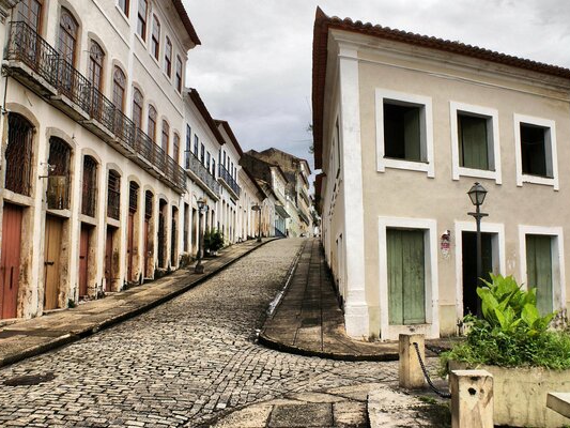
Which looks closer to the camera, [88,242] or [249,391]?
[249,391]

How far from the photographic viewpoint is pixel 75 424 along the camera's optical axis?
174 inches

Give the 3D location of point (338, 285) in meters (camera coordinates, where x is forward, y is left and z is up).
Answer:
(12.93, -1.35, -1.80)

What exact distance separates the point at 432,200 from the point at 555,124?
13.4 feet

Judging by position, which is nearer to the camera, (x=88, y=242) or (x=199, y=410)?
(x=199, y=410)

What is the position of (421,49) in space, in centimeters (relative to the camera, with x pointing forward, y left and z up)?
(1005, -269, 323)

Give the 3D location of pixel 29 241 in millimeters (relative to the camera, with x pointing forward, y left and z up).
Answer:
(10115, 5025, -536)

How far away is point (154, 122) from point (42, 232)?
325 inches

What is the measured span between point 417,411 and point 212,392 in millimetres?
2327

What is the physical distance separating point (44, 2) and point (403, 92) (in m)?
7.66

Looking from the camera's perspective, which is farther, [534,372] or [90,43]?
[90,43]

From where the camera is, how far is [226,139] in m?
31.8

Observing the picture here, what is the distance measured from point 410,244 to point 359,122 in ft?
8.31

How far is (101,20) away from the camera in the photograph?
13.3m

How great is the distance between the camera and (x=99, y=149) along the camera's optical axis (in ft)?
44.1

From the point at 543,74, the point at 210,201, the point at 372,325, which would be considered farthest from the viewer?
the point at 210,201

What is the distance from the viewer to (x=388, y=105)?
10.3m

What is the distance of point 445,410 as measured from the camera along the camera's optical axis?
4178mm

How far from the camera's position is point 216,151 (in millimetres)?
29405

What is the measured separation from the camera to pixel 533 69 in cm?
1102

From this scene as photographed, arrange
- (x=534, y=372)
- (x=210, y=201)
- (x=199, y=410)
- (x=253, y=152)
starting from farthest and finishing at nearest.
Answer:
1. (x=253, y=152)
2. (x=210, y=201)
3. (x=199, y=410)
4. (x=534, y=372)

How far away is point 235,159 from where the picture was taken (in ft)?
117

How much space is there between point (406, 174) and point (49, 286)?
26.5 feet
